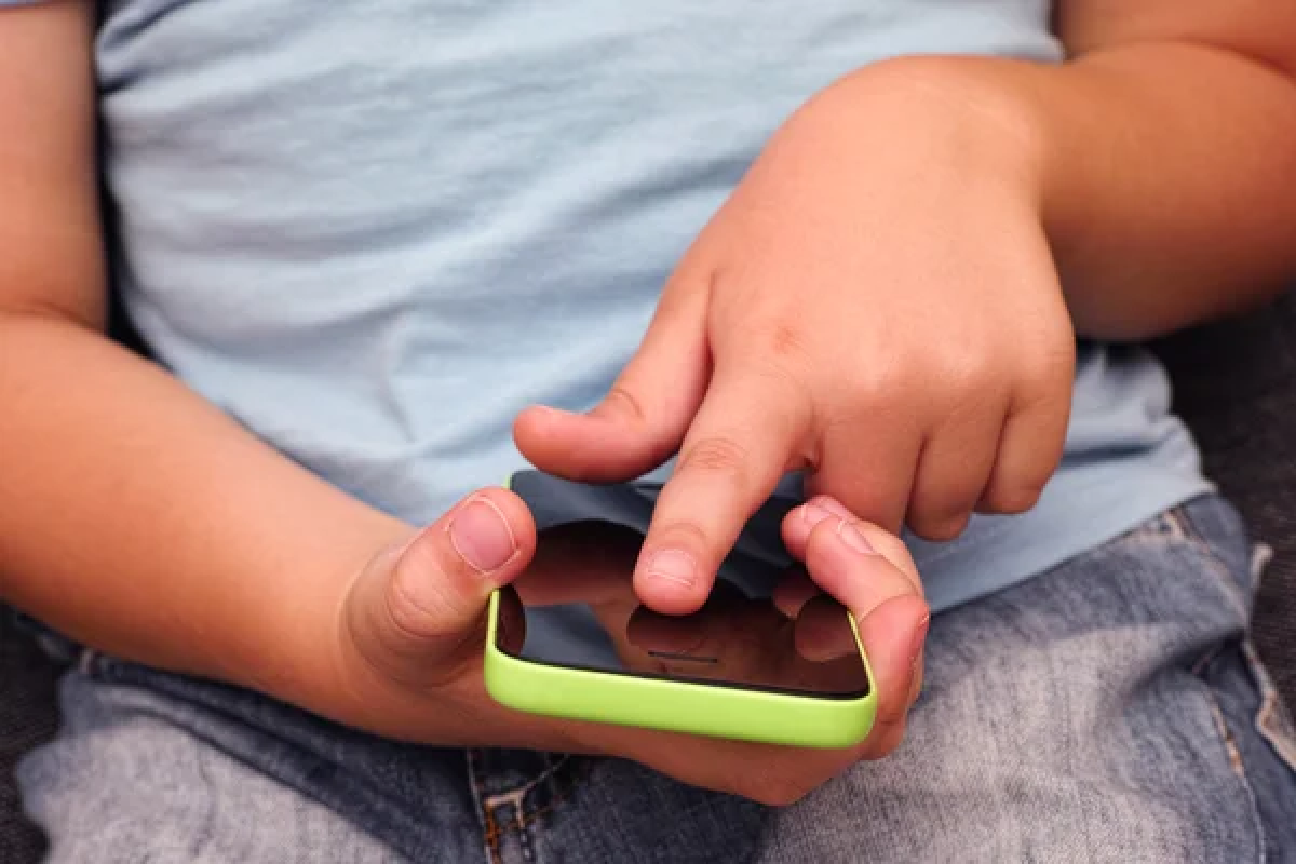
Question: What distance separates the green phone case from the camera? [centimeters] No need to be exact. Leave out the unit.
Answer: 29

